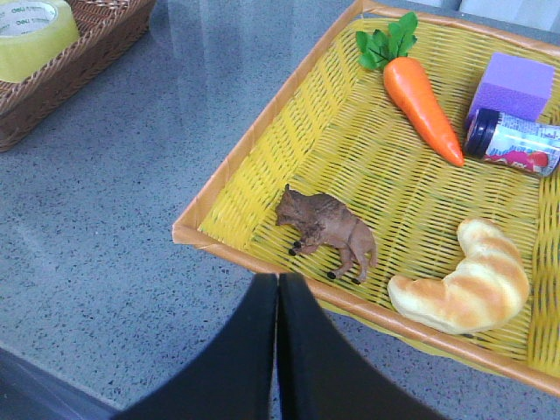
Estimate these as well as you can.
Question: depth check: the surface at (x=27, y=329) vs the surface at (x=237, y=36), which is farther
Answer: the surface at (x=237, y=36)

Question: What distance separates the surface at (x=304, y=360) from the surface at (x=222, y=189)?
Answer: 24.5 cm

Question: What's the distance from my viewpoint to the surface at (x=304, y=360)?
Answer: 7.3 cm

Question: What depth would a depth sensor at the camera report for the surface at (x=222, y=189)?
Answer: 31.1 cm

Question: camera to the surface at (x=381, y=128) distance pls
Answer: 45.2 cm

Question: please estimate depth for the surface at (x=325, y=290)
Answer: 25.3 cm

